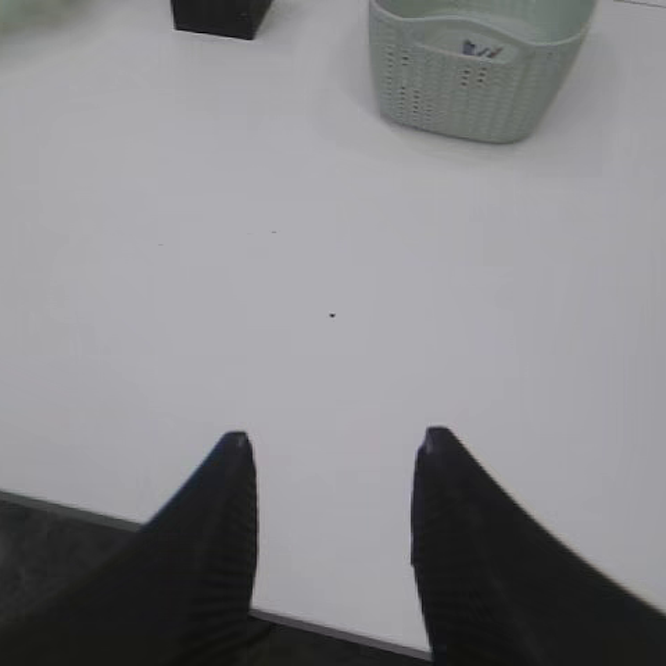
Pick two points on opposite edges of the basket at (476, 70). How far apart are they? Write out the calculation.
Actual size ≈ 13.2 cm
Edges: (373, 71), (568, 71)
Size in pixels = 568 - 373 = 195 px
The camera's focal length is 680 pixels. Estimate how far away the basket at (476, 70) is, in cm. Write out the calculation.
Depth = focal length × actual size / size in pixels = 680 × 13.2 / 195 = 46.0 cm
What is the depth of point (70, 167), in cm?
48.5
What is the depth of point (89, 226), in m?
0.45
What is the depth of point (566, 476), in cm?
35.6
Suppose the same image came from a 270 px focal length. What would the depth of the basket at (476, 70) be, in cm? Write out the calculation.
Depth = focal length × actual size / size in pixels = 270 × 13.2 / 195 = 18.3 cm
